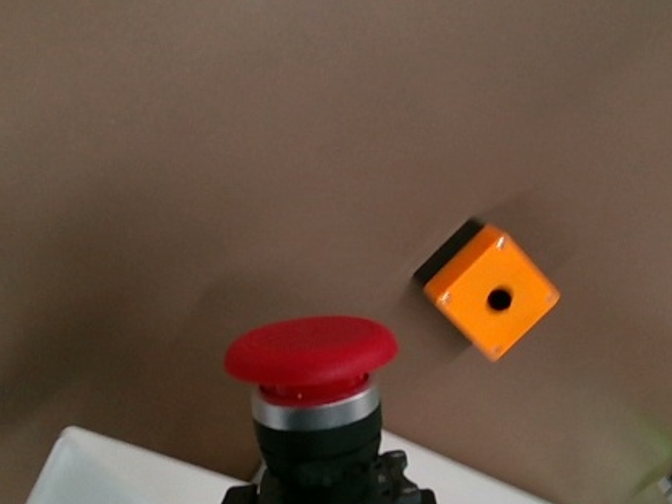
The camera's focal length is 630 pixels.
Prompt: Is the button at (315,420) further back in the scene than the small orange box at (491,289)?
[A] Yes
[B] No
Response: [B] No

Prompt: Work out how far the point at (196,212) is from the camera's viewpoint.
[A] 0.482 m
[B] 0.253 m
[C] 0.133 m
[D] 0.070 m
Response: [A] 0.482 m

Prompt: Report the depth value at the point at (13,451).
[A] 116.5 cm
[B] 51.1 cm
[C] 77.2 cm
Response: [B] 51.1 cm

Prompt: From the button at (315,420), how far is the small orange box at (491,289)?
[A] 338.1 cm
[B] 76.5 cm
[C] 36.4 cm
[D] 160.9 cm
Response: [C] 36.4 cm

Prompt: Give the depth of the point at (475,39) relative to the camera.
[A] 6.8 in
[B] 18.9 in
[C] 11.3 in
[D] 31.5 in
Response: [B] 18.9 in

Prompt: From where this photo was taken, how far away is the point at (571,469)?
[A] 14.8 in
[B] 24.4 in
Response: [B] 24.4 in

